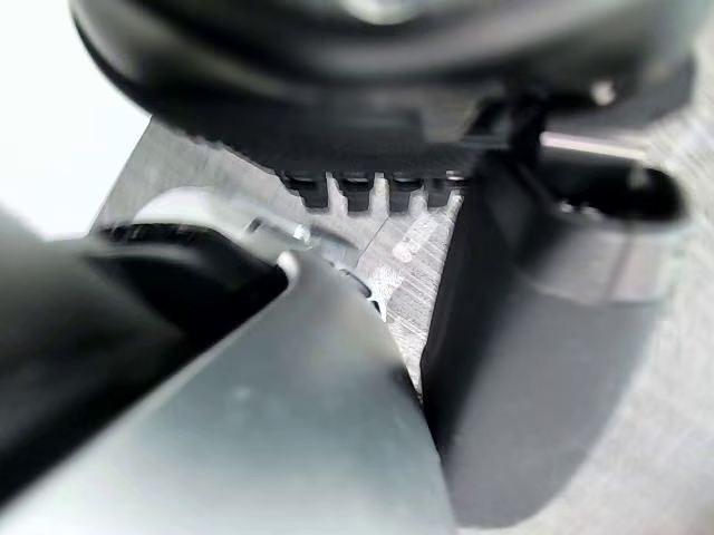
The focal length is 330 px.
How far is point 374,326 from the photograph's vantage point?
0.083m

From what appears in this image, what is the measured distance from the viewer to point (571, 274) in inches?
1.64

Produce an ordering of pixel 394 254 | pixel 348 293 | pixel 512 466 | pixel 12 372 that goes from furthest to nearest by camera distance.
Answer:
pixel 394 254
pixel 348 293
pixel 512 466
pixel 12 372

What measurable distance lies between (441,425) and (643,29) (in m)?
0.065

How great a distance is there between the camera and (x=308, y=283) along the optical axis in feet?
0.263

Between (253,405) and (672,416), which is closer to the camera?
(253,405)

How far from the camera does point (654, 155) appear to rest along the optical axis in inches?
23.85

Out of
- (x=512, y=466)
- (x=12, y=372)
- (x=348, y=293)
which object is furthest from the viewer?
(x=348, y=293)

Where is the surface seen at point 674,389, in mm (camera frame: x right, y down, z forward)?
(618, 217, 682)

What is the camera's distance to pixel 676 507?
0.731 metres

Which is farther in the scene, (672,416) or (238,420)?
(672,416)

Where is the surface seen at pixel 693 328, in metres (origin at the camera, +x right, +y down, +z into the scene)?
(0.638, 0.088, 0.663)

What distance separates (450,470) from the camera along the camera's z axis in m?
0.065

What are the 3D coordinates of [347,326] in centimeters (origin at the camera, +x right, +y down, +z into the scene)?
(-0.6, 0.9, 7.5)

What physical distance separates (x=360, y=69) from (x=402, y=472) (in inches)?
2.52

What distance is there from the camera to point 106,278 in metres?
0.057

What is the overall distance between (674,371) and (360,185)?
841 mm

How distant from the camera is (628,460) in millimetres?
700

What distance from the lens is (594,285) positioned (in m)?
0.042

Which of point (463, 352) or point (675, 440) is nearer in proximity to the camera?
point (463, 352)

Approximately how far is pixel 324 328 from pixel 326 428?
2.0 centimetres

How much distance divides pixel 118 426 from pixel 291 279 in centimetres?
4.1
